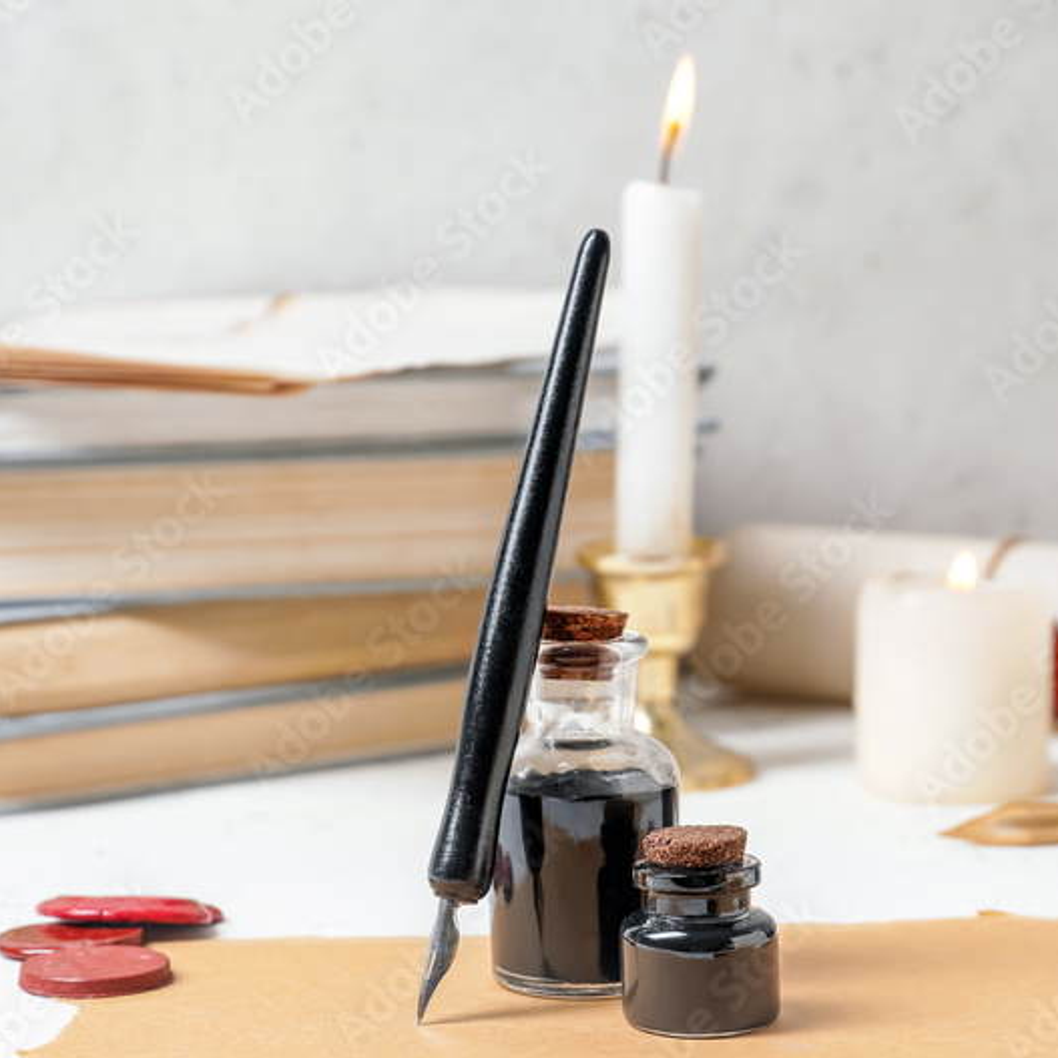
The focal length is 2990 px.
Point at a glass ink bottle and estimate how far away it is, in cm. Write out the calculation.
Position in the image: (577, 810)
Edge pixels: (553, 994), (601, 609)
Apparent size = √((601 - 553)² + (994 - 609)²) = 388 px
Physical size ≈ 7.9 cm
Distance = focal length × physical size / apparent size = 2990 × 7.9 / 388 = 60.9 cm
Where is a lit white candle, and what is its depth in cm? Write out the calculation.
Position in the image: (659, 350)
Edge pixels: (651, 555), (683, 57)
Apparent size = √((683 - 651)² + (555 - 57)²) = 499 px
Physical size ≈ 13.3 cm
Distance = focal length × physical size / apparent size = 2990 × 13.3 / 499 = 79.7 cm
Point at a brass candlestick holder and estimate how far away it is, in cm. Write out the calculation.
Position in the image: (669, 641)
Edge pixels: (643, 559), (707, 789)
Apparent size = √((707 - 643)² + (789 - 559)²) = 239 px
Physical size ≈ 6.6 cm
Distance = focal length × physical size / apparent size = 2990 × 6.6 / 239 = 82.6 cm
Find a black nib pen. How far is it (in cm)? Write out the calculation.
Position in the image: (514, 621)
Edge pixels: (418, 1018), (593, 229)
Apparent size = √((593 - 418)² + (1018 - 229)²) = 808 px
Physical size ≈ 15.8 cm
Distance = focal length × physical size / apparent size = 2990 × 15.8 / 808 = 58.5 cm
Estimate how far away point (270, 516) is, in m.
0.820
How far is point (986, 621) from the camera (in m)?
0.794
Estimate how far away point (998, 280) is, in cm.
102.9
